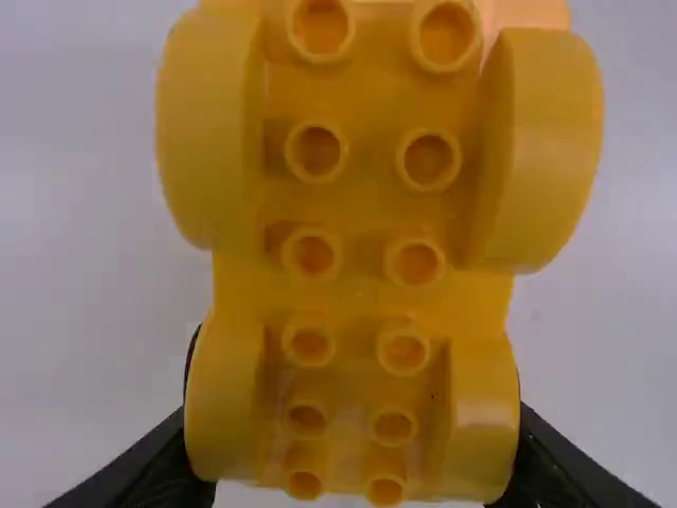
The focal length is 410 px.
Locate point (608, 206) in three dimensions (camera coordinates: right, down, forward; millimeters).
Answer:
(91, -18, 142)

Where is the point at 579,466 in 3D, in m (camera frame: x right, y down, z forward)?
(0.035, 0.031, 0.061)

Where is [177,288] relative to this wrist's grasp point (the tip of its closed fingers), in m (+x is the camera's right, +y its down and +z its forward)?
(-0.060, -0.024, 0.049)

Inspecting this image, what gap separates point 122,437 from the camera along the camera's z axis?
0.517ft

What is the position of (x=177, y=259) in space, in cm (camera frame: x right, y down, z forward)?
(-5.9, 0.1, 14.2)

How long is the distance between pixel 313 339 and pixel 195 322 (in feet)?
0.292

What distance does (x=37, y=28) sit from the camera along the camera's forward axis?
0.123 m

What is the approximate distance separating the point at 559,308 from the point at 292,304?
0.118 metres

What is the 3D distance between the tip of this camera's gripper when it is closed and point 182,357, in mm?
82

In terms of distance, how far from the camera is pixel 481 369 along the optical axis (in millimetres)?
70

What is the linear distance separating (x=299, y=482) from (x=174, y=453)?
0.084ft

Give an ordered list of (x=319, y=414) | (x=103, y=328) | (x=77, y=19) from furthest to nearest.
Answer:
(x=103, y=328) → (x=77, y=19) → (x=319, y=414)

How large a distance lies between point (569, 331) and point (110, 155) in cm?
17.2

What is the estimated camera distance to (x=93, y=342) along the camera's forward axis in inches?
5.82

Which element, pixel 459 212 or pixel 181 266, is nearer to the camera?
pixel 459 212

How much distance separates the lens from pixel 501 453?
6.9cm

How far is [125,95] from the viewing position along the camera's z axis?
128mm

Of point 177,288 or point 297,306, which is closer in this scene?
point 297,306

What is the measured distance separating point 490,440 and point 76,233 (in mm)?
140

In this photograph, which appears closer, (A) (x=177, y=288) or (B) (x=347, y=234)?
(B) (x=347, y=234)

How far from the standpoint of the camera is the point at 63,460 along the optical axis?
15.9cm

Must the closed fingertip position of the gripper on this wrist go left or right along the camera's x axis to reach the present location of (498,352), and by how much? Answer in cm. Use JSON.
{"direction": "right", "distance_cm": 2.6}

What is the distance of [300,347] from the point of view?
0.073m

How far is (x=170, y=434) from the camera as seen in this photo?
7.3 centimetres

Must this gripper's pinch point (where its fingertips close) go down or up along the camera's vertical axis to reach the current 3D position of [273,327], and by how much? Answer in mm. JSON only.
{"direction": "up", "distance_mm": 22}

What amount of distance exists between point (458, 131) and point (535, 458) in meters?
0.053

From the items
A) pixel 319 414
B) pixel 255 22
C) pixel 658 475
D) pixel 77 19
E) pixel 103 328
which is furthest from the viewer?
pixel 658 475
